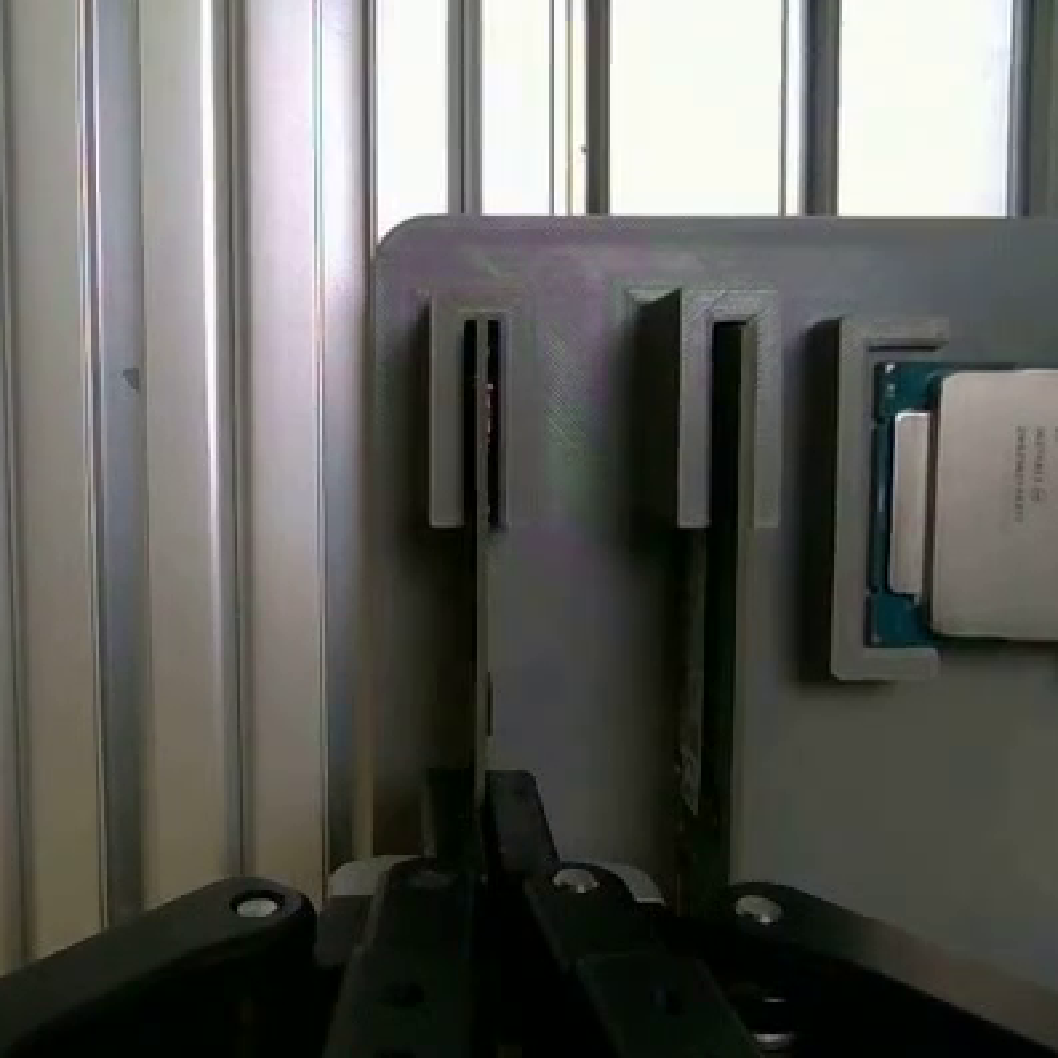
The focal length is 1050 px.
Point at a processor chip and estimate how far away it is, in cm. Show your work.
Position in the image: (1051, 505)
Edges: (1039, 369), (1039, 640)
Size in pixels = 640 - 369 = 271 px
True size ~ 4.3 cm
Depth = focal length * true size / size in pixels = 1050 * 4.3 / 271 = 16.7 cm
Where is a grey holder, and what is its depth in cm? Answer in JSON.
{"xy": [582, 651], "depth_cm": 17.8}
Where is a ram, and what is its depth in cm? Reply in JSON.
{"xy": [481, 552], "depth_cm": 15.5}
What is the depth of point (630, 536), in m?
0.177
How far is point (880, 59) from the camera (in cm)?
17.9
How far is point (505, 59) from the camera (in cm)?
17.9
